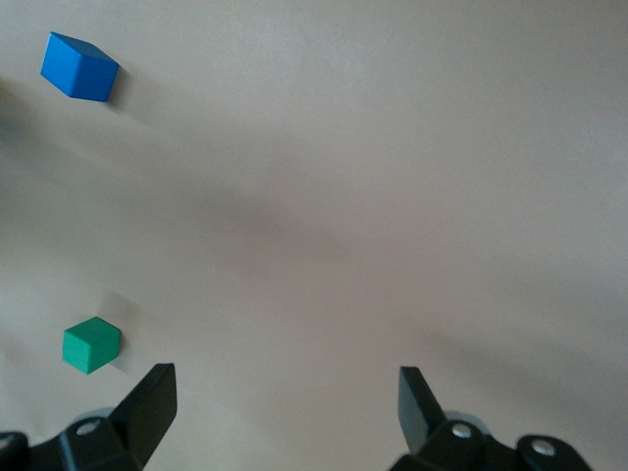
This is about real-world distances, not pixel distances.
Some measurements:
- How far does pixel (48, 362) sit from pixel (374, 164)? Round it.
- My estimate is 62 centimeters.
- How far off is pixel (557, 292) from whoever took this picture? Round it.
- 33 centimeters or so.
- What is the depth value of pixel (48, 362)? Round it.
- About 61 centimeters.
